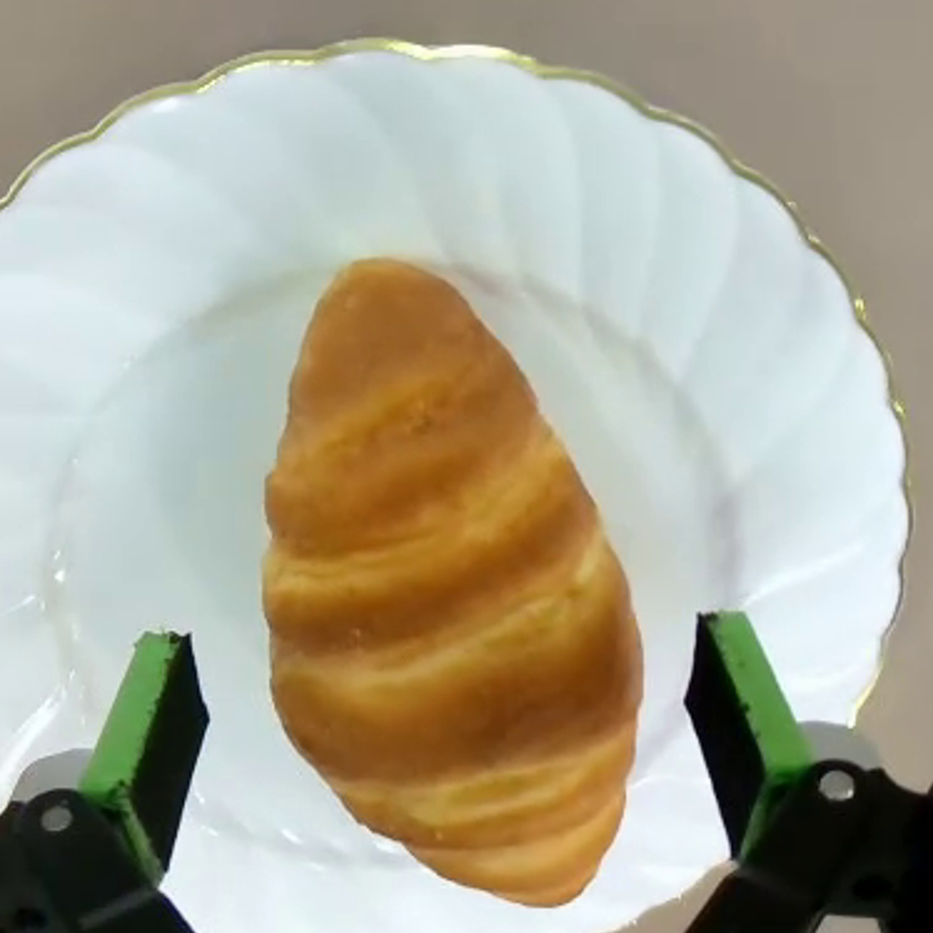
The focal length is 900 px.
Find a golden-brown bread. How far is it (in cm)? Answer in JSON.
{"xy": [455, 642], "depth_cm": 14.0}
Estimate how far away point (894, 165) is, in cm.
16.5
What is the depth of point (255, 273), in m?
0.157
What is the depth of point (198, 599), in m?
0.179
